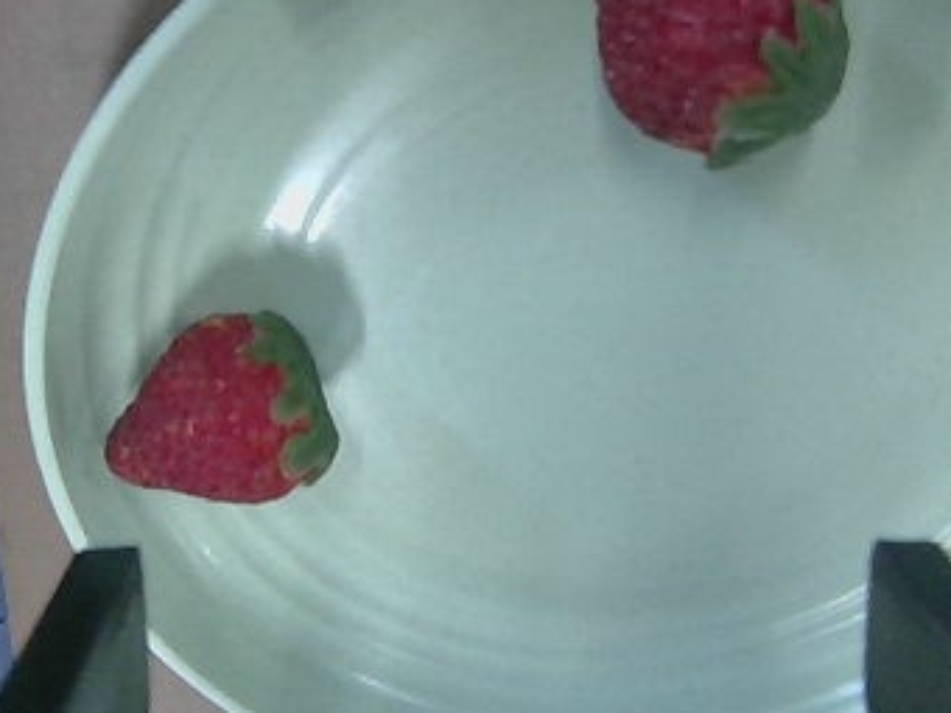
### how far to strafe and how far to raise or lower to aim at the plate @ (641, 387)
Right: 2.7 centimeters, up: 0.2 centimeters.

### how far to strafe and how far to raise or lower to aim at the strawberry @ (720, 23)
Right: 2.7 centimeters, up: 6.6 centimeters.

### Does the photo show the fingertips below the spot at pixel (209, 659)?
No.

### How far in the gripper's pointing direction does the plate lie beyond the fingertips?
Approx. 6.9 centimeters.

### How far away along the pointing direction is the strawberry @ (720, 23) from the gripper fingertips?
Approx. 2.1 centimeters.

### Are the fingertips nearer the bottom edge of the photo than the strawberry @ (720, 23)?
Yes.

